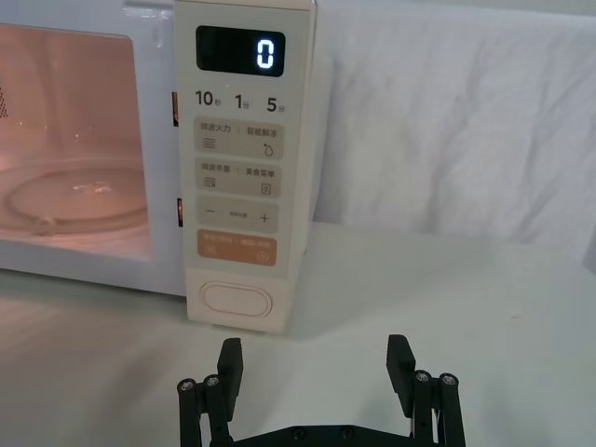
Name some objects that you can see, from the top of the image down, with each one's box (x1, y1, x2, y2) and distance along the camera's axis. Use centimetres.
1. white microwave oven: [0, 0, 331, 332]; 24.0 cm
2. white cloth curtain: [315, 0, 596, 272]; 52.8 cm
3. glass turntable plate: [0, 158, 147, 236]; 42.2 cm

